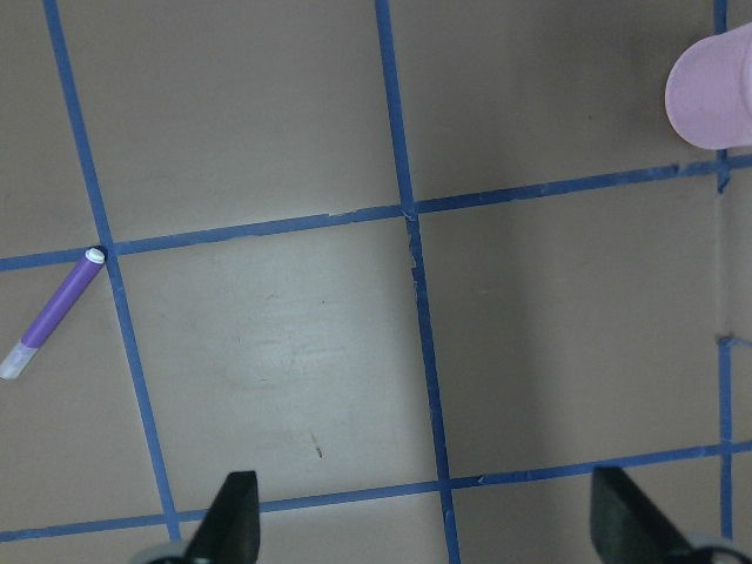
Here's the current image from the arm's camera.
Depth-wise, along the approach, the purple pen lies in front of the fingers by twenty-six centimetres.
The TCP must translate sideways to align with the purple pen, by twenty-four centimetres left.
